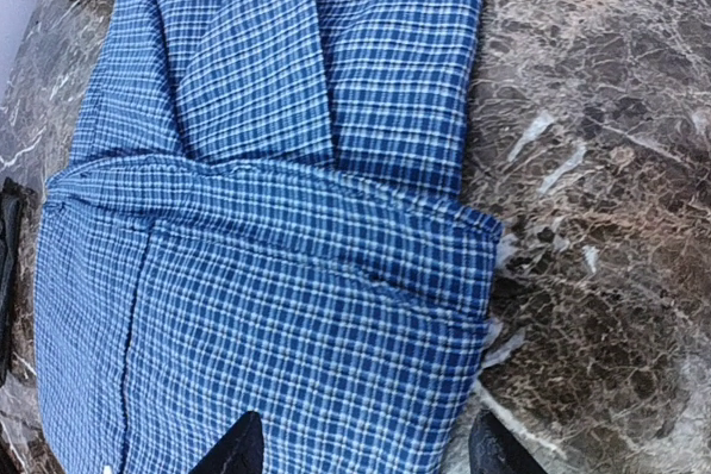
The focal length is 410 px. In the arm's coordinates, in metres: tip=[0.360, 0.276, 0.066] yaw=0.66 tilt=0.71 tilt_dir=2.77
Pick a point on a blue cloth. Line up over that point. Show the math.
Blue cloth: pixel (261, 244)
Where the gripper would land: (406, 401)
Offset right in the picture ≈ -0.060 m
Offset up in the picture ≈ 0.053 m
Picture right, in the arm's axes = (cos(yaw), sin(yaw)) = (cos(0.66), sin(0.66)) = (0.790, 0.613)
Picture up, in the arm's axes = (-sin(yaw), cos(yaw)) = (-0.613, 0.790)
Move = offset right × picture right + offset up × picture up = -0.060 × (0.790, 0.613) + 0.053 × (-0.613, 0.790) = (-0.080, 0.005) m
Goal = tip + move = (0.360, 0.276) + (-0.080, 0.005) = (0.280, 0.281) m
Distance to move = √((-0.080)² + 0.005²) = 0.080 m
Lined up before the move (within 0.02 m)? 0.080 ≥ 0.02, so no
